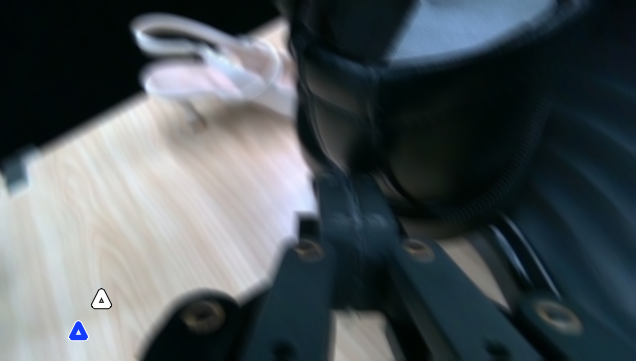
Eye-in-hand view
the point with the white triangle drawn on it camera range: 11 inches
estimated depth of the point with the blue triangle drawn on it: 10 inches
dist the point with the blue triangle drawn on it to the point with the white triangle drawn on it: 1 inch
